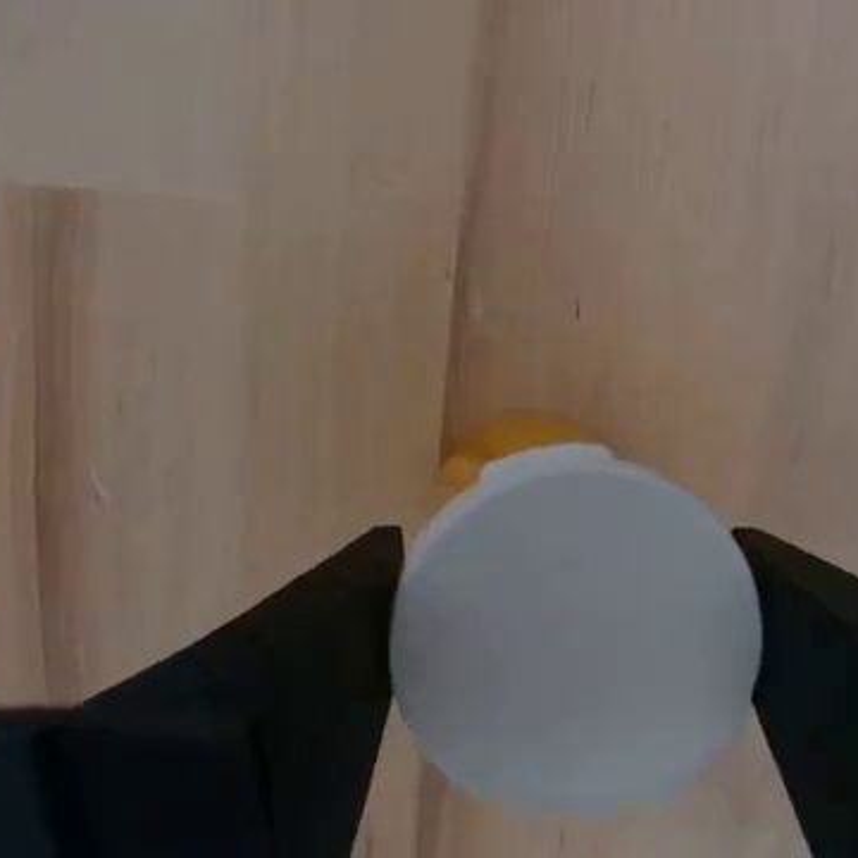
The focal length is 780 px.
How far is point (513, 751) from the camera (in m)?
0.091
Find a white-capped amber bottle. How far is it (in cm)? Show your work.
Pixel: (573, 625)
Endpoints: (402, 577), (756, 673)
Span in pixels = √((756 − 402)² + (673 − 577)²) = 367 px
Real span ≈ 4.3 cm
Distance from the camera = focal length × real span / span in pixels = 780 × 4.3 / 367 = 9.1 cm
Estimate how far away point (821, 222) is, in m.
0.151
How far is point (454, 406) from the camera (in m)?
0.153
